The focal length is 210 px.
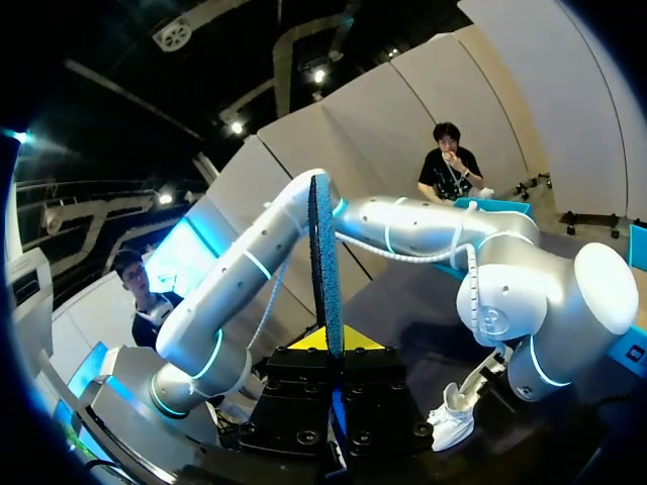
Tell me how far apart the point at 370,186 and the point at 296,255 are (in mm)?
920

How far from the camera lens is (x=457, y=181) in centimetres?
146.7

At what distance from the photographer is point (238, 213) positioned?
1.756 metres

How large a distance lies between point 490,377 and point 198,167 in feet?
19.265

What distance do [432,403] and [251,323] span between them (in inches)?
81.50

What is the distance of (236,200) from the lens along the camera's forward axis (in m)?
1.693

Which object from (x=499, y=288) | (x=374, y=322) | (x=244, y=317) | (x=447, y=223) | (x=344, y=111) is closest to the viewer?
(x=499, y=288)

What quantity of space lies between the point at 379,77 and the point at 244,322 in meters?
2.819

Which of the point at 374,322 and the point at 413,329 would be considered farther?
the point at 374,322

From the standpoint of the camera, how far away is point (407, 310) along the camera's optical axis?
0.733 m

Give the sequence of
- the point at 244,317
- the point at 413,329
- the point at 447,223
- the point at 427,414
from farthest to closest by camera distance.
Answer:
the point at 244,317, the point at 413,329, the point at 427,414, the point at 447,223

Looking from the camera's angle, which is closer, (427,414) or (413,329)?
(427,414)

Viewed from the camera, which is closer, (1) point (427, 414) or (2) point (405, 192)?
(1) point (427, 414)

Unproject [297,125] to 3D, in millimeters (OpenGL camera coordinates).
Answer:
(-330, 1023, -1543)

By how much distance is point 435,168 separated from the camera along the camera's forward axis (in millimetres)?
1514

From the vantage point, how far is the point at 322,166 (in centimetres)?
166.5

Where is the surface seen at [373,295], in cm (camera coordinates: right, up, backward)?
(16.4, -21.3, -94.3)

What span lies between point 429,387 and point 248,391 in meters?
1.106

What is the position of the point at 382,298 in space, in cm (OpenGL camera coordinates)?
(19.4, -21.5, -88.3)

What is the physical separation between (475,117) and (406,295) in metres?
1.942

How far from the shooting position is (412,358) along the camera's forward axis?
0.558m

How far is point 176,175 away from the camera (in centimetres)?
396.3

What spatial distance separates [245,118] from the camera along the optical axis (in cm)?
399.9
